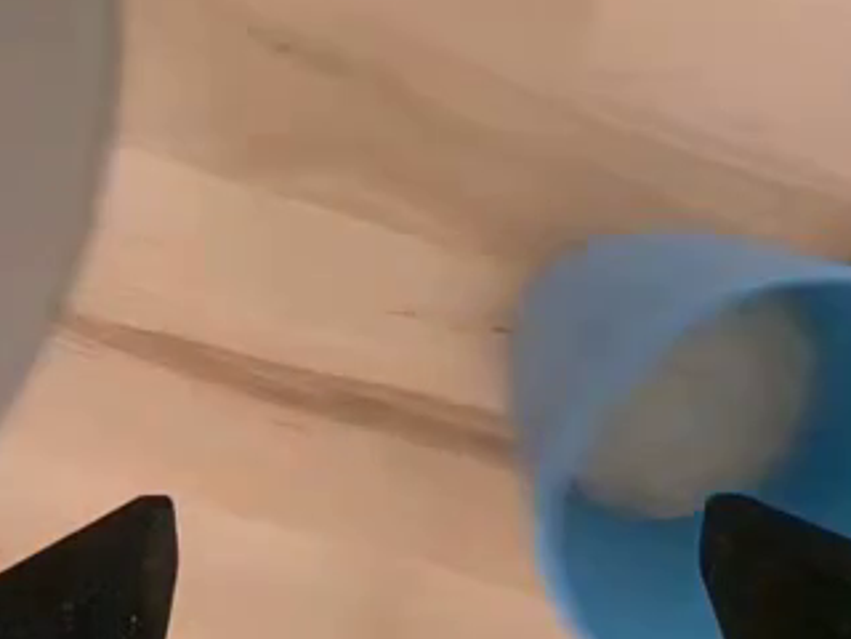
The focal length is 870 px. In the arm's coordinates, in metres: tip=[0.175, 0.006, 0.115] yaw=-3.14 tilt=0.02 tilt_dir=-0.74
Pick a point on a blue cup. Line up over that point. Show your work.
Blue cup: at (783, 475)
Spot straight below the gripper: (420, 288)
Offset right in the picture ≈ 0.102 m
Offset up in the picture ≈ -0.051 m
Picture right, in the arm's axes = (cos(yaw), sin(yaw)) = (cos(-3.14), sin(-3.14)) = (-1.000, -0.002)
Picture up, in the arm's axes = (-sin(yaw), cos(yaw)) = (0.002, -1.000)
Move = offset right × picture right + offset up × picture up = 0.102 × (-1.000, -0.002) + (-0.051) × (0.002, -1.000) = (-0.102, 0.051) m
New position = tip + move = (0.175, 0.006) + (-0.102, 0.051) = (0.073, 0.057) m
Distance to move = √((-0.102)² + 0.051²) = 0.114 m
Lined up already (within 0.02 m)? 0.114 ≥ 0.02, so no
